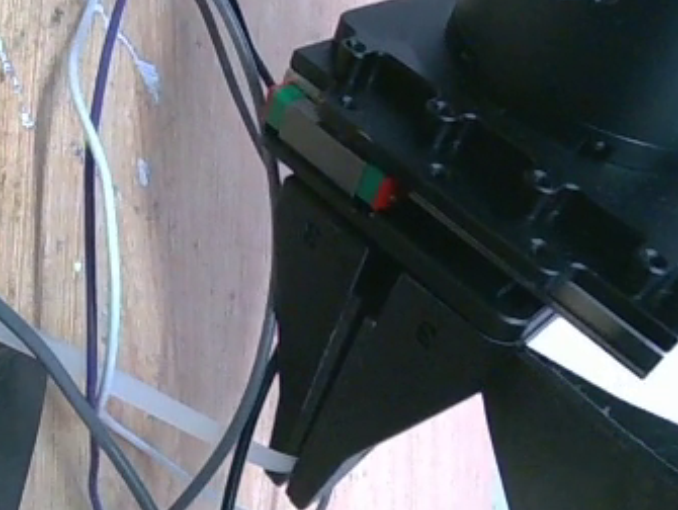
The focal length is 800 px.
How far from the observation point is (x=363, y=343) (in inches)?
5.97

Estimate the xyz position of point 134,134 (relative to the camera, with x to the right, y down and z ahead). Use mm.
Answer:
(-49, -29, 189)

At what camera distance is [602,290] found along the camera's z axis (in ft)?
0.401

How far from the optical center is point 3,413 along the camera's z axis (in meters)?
0.121

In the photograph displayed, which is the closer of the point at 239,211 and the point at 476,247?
the point at 476,247

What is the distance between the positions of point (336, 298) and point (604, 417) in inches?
2.37

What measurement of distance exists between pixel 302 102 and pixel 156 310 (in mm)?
78

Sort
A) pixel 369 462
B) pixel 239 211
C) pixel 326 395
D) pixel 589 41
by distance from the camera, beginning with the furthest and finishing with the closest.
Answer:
pixel 369 462 > pixel 239 211 > pixel 326 395 > pixel 589 41

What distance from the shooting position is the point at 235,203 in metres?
0.236

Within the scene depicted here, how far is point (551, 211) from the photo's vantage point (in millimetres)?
129

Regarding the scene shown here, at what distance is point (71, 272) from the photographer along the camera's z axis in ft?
0.548

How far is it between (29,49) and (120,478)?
3.83 inches

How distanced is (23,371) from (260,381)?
0.191ft

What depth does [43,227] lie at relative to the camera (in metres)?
0.159

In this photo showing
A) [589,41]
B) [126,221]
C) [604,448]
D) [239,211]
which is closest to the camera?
[604,448]

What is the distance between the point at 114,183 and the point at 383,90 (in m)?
0.072

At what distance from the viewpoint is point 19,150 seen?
153mm

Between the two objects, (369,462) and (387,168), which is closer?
(387,168)

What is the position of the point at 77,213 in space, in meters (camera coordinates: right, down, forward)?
(-0.057, -0.009, 0.169)

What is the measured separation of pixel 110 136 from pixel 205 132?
0.142 feet

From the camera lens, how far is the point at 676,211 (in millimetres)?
130

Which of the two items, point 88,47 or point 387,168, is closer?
point 387,168

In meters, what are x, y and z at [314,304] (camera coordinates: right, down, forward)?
(-0.005, 0.010, 0.157)
